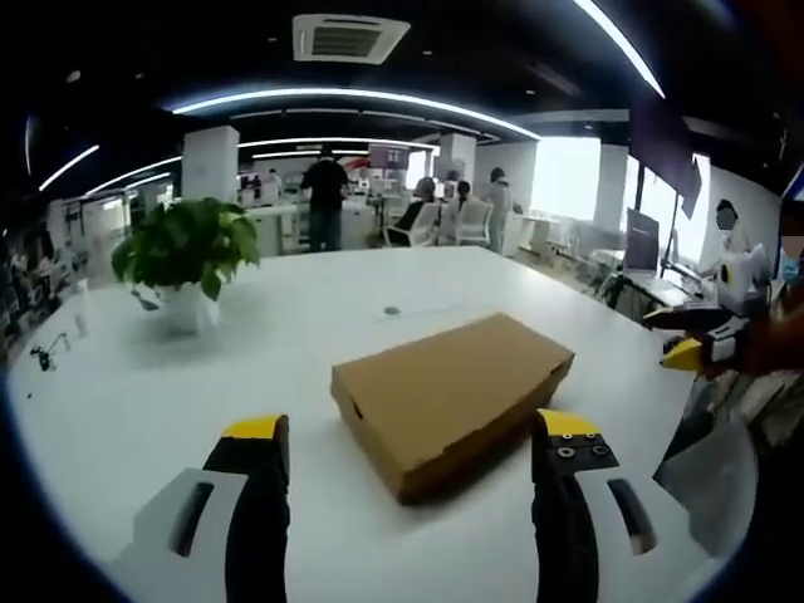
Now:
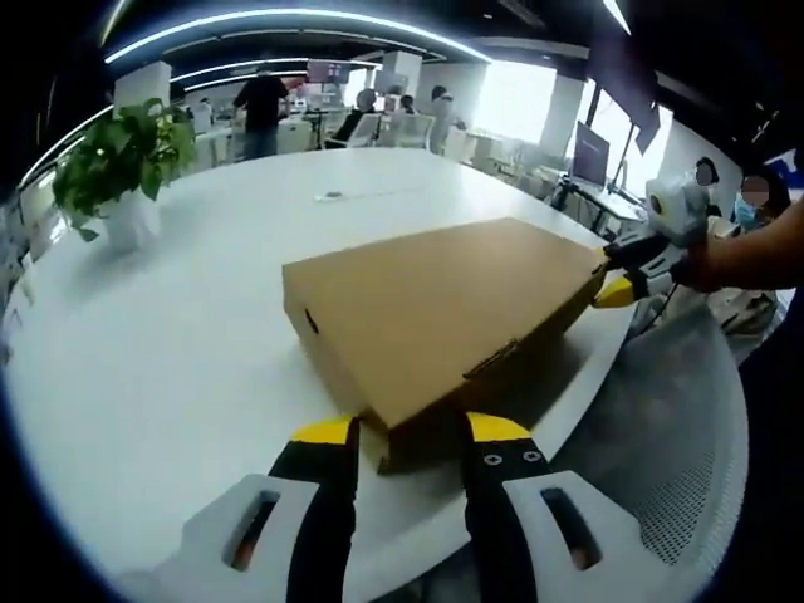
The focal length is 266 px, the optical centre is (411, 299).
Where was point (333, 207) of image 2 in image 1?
[391, 323]
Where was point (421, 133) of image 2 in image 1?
[480, 221]
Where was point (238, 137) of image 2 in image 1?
[303, 215]
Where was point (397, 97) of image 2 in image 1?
[455, 183]
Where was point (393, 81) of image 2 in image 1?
[451, 166]
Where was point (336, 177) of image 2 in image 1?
[396, 287]
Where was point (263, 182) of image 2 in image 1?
[324, 284]
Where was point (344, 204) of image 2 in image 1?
[402, 321]
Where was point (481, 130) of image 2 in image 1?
[537, 212]
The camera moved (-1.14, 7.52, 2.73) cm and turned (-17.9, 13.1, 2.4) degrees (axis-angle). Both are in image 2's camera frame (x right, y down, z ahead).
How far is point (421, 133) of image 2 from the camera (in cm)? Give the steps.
Same point in image 1: (480, 221)
Lens distortion: too large to triangulate
Depth ≈ 280.8 cm
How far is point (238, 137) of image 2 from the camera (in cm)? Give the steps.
Same point in image 1: (303, 215)
Lens distortion: too large to triangulate
Depth ≈ 199.1 cm
